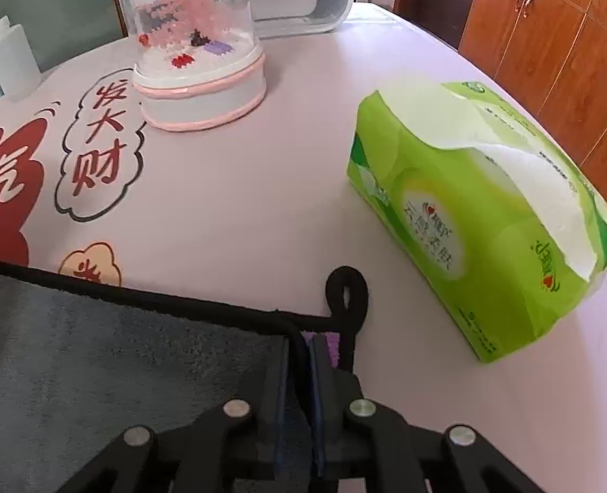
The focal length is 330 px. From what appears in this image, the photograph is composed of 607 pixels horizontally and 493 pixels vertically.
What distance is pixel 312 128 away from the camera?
223 mm

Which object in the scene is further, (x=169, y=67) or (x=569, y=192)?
(x=169, y=67)

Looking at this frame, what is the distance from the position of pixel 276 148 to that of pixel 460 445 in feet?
0.64

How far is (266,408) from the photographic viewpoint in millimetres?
78

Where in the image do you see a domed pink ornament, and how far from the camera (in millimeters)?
(197, 53), 193 millimeters

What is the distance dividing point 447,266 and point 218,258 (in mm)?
112

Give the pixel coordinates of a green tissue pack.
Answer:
[483, 212]

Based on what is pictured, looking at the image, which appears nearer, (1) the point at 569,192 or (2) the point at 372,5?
(1) the point at 569,192

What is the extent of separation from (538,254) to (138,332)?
0.557 ft

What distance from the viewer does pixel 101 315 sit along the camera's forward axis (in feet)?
0.44

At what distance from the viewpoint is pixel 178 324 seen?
0.14 m

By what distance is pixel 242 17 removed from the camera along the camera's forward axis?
18.6 centimetres

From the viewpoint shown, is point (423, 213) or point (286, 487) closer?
point (286, 487)

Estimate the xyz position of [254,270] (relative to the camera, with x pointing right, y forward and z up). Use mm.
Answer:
(-25, 162, -12)

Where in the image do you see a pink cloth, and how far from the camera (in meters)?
(298, 191), 0.190 meters

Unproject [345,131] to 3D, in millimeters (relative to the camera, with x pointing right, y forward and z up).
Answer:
(30, 222, 83)

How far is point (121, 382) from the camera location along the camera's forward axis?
0.12 meters

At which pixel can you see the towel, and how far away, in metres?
(85,362), 0.122 metres

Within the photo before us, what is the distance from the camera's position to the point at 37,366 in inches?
4.58

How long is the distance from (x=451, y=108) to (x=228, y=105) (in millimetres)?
152

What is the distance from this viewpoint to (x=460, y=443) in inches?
2.33
